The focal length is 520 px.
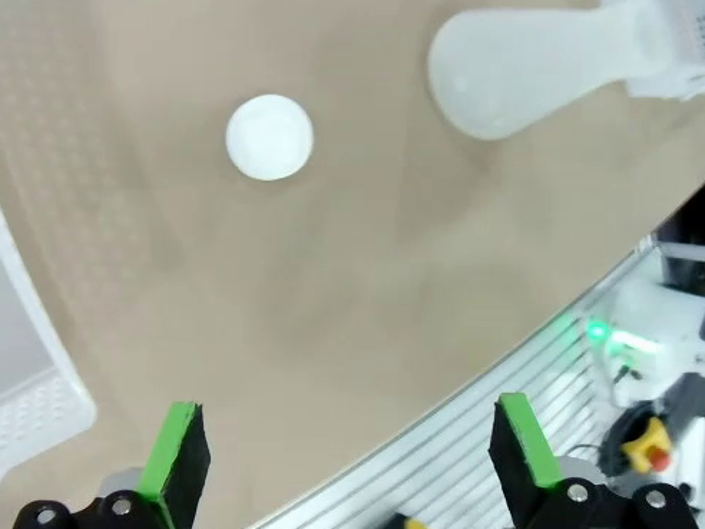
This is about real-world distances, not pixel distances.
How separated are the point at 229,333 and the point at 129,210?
3.95 inches

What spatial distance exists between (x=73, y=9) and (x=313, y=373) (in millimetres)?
286

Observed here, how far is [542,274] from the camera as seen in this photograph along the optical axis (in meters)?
0.459

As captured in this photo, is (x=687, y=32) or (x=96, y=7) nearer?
(x=96, y=7)

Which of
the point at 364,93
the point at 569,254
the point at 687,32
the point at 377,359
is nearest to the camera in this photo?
the point at 364,93

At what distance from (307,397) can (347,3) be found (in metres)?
0.281

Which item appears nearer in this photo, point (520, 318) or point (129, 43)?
point (129, 43)

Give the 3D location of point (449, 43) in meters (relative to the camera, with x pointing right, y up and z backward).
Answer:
(0.072, 0.165, -0.360)

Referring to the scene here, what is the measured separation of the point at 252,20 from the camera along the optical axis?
306 mm

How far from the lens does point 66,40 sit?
25.2 centimetres

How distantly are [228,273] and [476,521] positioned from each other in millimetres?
558

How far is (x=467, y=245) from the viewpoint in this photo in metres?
0.411

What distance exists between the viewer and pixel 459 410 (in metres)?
0.622

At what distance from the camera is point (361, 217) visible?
36.1cm

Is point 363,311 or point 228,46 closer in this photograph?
point 228,46

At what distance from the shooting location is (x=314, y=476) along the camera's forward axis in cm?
36.5

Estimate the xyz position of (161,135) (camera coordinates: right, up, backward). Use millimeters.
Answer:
(-114, 77, -289)

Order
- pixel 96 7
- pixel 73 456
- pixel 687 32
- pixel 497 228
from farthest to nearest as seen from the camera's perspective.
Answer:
pixel 687 32, pixel 497 228, pixel 73 456, pixel 96 7

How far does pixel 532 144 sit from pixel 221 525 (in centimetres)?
40.3

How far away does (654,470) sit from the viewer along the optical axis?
2.526 feet

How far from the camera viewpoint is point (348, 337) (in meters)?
0.367

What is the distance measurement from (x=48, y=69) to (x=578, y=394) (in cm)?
77.8

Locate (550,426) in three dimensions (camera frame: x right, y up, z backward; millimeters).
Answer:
(296, -241, -709)
